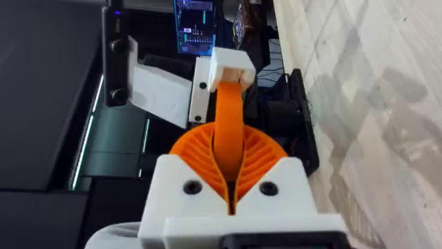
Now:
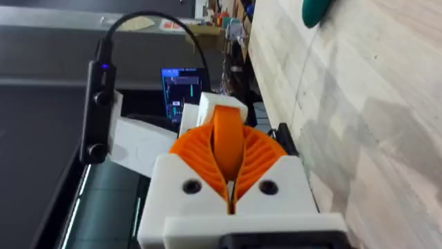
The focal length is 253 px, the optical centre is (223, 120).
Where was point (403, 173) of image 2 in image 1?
[401, 138]
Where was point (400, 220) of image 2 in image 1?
[388, 176]
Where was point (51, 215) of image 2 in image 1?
[69, 130]
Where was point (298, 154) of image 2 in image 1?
[307, 104]
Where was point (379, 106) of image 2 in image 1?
[395, 72]
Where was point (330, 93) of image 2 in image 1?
[350, 49]
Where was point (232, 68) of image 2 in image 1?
[250, 0]
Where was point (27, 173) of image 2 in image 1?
[42, 91]
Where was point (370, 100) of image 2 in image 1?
[388, 64]
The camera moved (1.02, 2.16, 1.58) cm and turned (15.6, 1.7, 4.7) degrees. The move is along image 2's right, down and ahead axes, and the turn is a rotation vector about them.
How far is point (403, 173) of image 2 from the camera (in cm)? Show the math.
In image 1: (401, 138)
Lens distortion: small
With the camera's turn undone = (401, 138) rotated by (-15.6, -1.7, -4.7) degrees = (402, 194)
Parallax in y = 194 - 173 = 21 px
Pixels from centre = 194 - 120 = 74 px
Depth = (focal length · move down - pixels from centre · move ahead) / parallax = (253 · 2.16 - 74 · 1.58) / 21 = (546.48 - 116.92) / 21 = 429.56 / 21 = 20.5 cm
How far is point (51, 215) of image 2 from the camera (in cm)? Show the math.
In image 1: (69, 130)
Lens distortion: small
With the camera's turn undone = (69, 130) rotated by (-15.6, -1.7, -4.7) degrees = (54, 217)
Parallax in x = 54 - 51 = 3 px, too small to triangulate
Depth ≈ 218.8 cm
